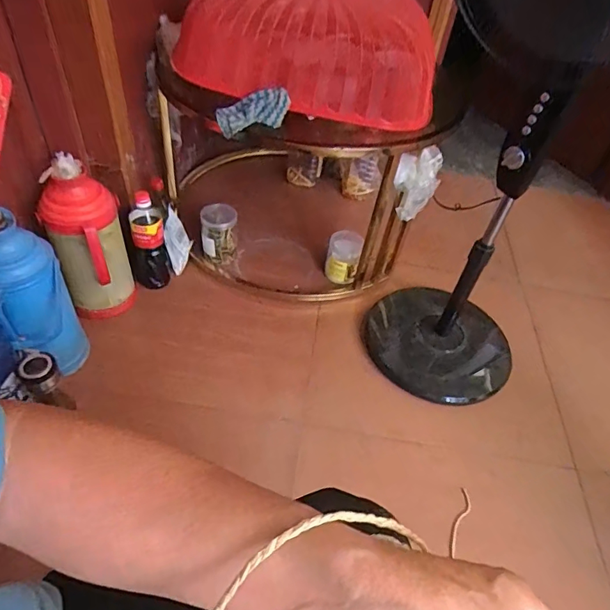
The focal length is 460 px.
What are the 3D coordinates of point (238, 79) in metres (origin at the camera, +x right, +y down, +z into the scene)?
(-0.148, -0.499, 1.029)

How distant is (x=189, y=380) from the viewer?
1.071 m

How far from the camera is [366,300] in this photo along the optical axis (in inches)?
49.82

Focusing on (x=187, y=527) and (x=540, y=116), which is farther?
(x=540, y=116)

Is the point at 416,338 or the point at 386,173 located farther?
the point at 416,338

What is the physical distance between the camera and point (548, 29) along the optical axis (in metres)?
1.052

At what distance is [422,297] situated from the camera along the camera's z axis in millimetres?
1250

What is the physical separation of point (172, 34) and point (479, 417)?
1188mm

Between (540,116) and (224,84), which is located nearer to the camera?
(540,116)

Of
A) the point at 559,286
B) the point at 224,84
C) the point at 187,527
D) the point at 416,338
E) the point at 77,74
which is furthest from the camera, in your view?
the point at 559,286

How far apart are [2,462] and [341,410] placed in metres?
0.814

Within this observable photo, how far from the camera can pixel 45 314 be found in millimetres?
872

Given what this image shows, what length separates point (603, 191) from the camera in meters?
1.703

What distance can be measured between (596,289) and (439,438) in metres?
0.785

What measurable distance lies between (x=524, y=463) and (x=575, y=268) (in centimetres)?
74.6

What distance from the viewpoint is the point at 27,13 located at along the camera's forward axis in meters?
0.668

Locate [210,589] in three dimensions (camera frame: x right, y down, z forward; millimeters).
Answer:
(-52, 156, 256)

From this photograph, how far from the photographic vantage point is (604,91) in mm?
1555

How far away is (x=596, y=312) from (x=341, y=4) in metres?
1.065

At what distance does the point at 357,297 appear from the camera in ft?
4.173

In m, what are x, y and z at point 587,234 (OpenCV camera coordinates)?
(0.949, -0.235, 1.559)

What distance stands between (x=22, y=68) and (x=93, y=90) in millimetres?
120

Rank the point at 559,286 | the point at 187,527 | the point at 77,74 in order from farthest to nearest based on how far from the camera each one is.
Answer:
the point at 559,286, the point at 77,74, the point at 187,527
